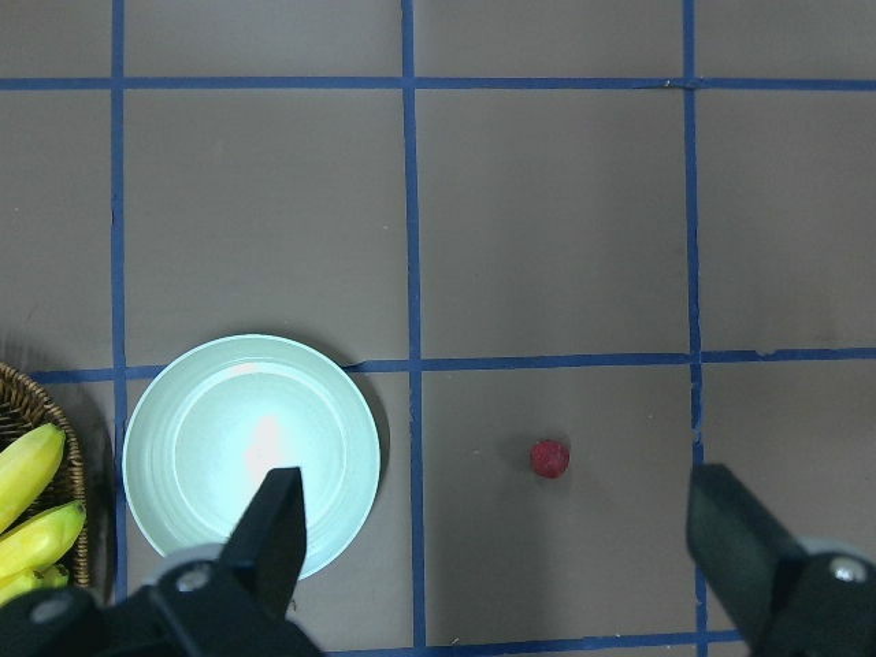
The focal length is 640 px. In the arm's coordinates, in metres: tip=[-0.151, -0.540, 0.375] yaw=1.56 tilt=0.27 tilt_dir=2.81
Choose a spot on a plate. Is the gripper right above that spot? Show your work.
Plate: pixel (241, 407)
Where the gripper would land: (436, 394)
Offset right in the image ≈ -0.156 m
Offset up in the image ≈ -0.008 m
Image right, in the arm's axes = (cos(yaw), sin(yaw)) = (cos(1.56), sin(1.56)) = (0.011, 1.000)
Image up, in the arm's axes = (-sin(yaw), cos(yaw)) = (-1.000, 0.011)
Move = offset right * image right + offset up * image up = -0.156 * (0.011, 1.000) + (-0.008) * (-1.000, 0.011) = (0.006, -0.156) m
New position = tip + move = (-0.151, -0.540) + (0.006, -0.156) = (-0.145, -0.696) m
Length of the move = sqrt(0.006^2 + (-0.156)^2) = 0.156 m
Lined up (within 0.02 m)? 0.156 >= 0.02, so no
